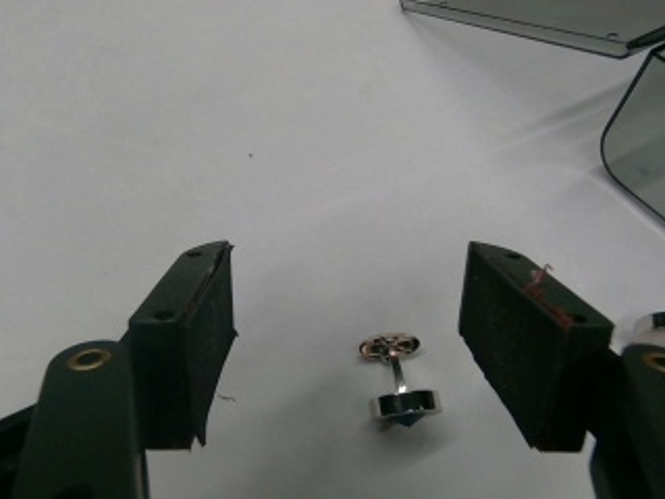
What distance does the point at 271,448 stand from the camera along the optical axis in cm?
12.1

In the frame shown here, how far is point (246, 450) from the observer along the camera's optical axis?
0.396ft

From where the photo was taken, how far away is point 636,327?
0.427ft

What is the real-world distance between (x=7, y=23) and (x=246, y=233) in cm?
20.4

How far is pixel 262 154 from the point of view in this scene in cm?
17.9

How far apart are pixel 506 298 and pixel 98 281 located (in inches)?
5.06

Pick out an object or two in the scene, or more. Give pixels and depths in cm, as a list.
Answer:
- silver cufflink [395,375]: 13.0 cm

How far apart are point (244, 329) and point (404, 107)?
0.115 meters

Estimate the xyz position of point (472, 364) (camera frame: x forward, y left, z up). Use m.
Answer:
(0.133, -0.040, -0.033)

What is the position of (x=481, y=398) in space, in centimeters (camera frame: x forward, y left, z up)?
(12.7, -4.1, -4.1)

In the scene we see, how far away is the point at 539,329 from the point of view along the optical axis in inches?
2.98

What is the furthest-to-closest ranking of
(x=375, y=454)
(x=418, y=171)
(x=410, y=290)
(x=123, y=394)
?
(x=418, y=171)
(x=410, y=290)
(x=375, y=454)
(x=123, y=394)

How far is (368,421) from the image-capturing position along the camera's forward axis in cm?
12.4

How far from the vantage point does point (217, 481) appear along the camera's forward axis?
4.59 inches

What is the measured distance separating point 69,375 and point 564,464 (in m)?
0.118

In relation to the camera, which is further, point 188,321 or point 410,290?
point 410,290

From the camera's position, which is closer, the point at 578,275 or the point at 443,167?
the point at 578,275

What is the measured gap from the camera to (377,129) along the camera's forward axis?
0.185 m
